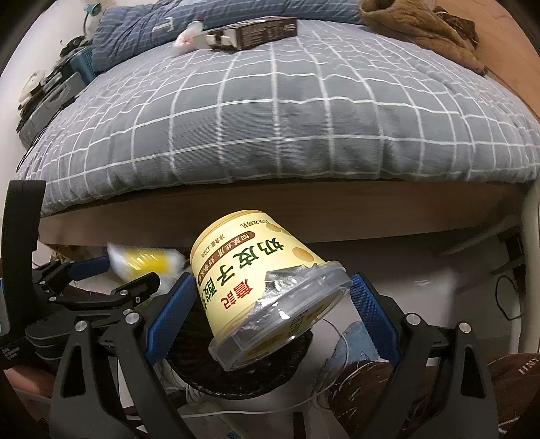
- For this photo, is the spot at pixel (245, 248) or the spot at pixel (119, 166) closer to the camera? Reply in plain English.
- The spot at pixel (245, 248) is nearer.
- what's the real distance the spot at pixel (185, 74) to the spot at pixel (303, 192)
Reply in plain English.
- Close to 21.7 cm.
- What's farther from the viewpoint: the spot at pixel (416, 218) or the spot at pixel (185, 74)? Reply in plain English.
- My answer is the spot at pixel (416, 218).
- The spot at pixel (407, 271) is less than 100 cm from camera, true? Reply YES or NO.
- YES.
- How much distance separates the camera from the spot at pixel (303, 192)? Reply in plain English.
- 23.9 cm from the camera.
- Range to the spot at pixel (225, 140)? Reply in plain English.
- Around 16.5 cm.
